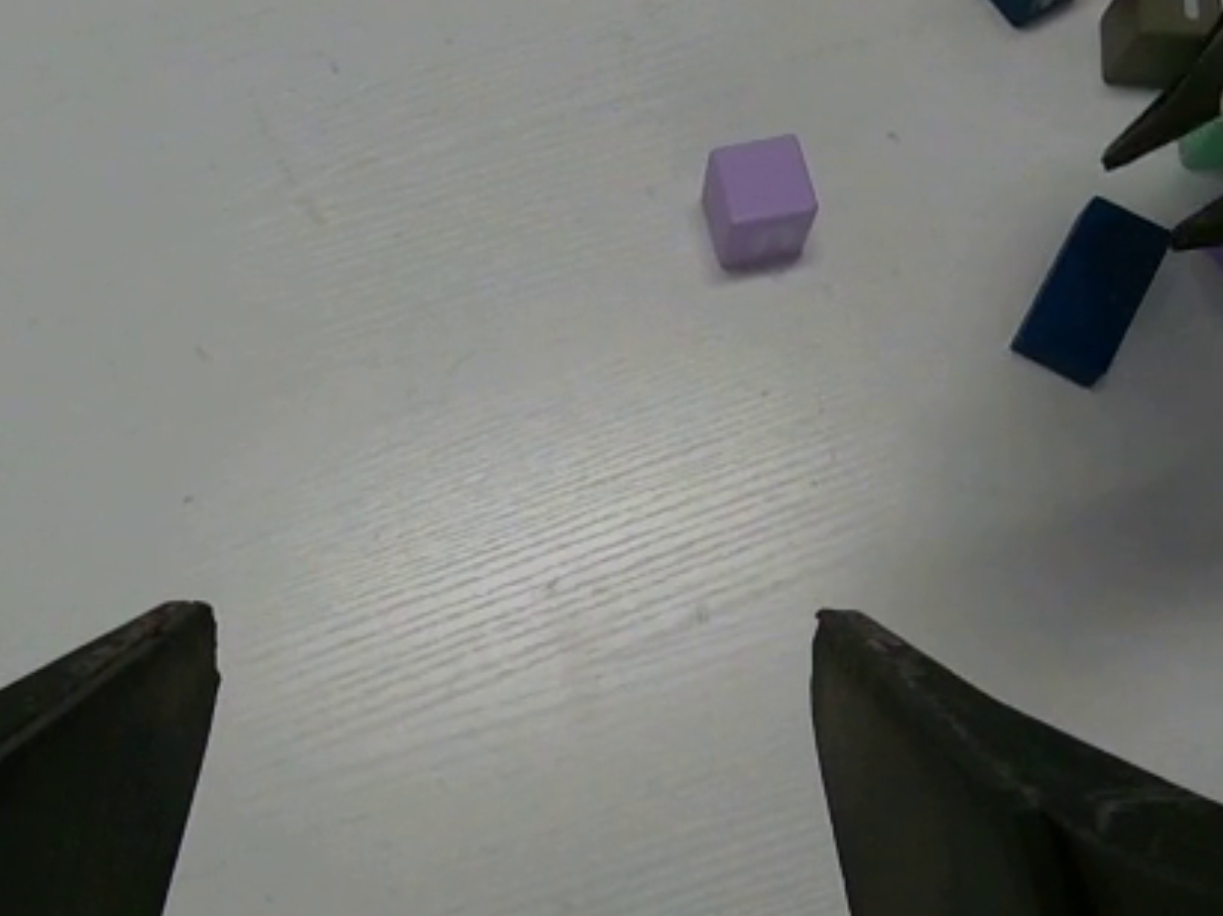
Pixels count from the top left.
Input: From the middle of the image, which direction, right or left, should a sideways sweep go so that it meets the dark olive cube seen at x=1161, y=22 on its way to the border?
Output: right
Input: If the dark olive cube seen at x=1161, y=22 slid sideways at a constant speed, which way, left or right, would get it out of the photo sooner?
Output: right
